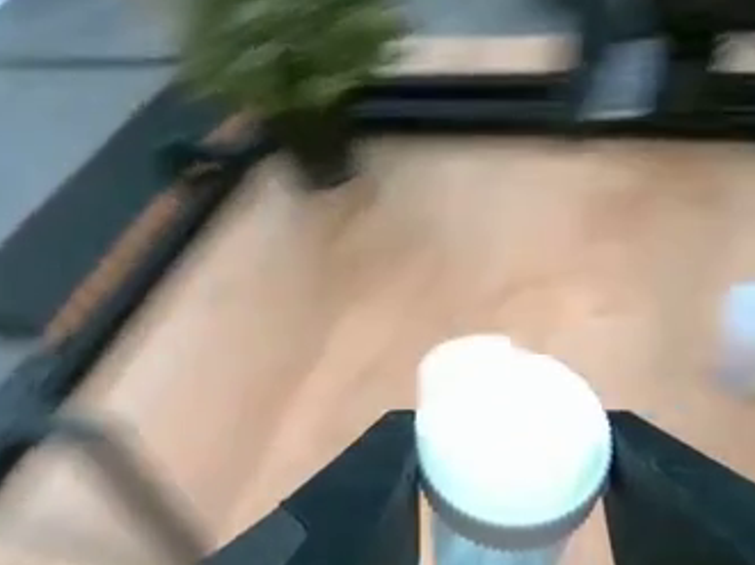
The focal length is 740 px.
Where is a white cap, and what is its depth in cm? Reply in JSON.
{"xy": [511, 412], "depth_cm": 9.6}
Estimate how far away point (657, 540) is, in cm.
8.4
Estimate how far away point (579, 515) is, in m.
0.09
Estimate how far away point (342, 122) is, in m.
0.58
